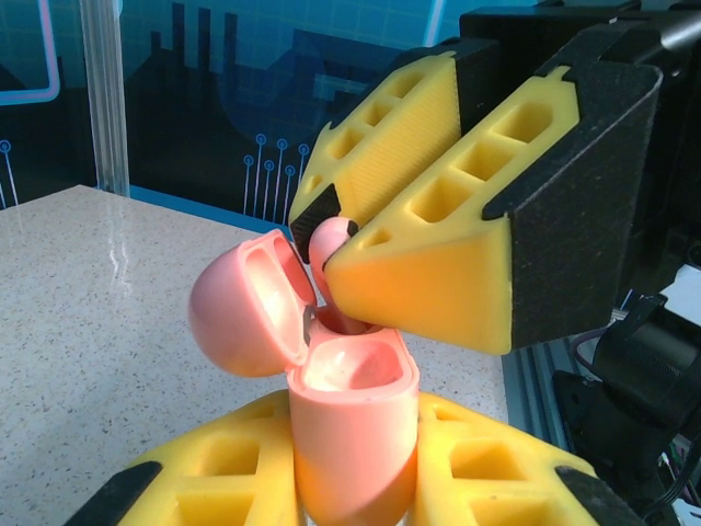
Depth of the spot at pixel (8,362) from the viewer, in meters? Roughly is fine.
approximately 0.37 meters
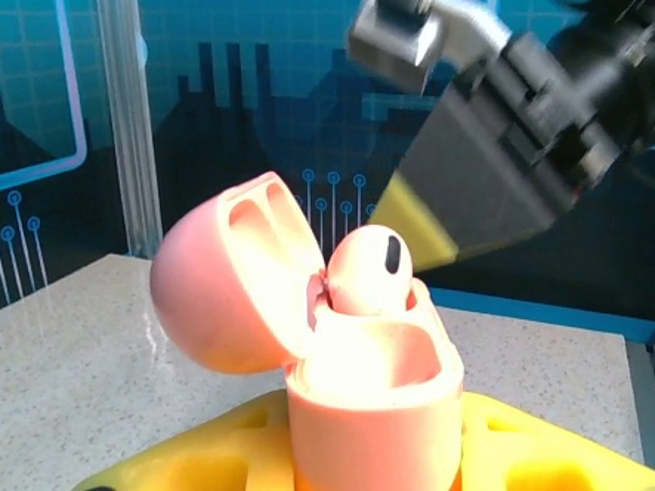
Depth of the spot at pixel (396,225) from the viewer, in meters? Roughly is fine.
approximately 0.20 meters
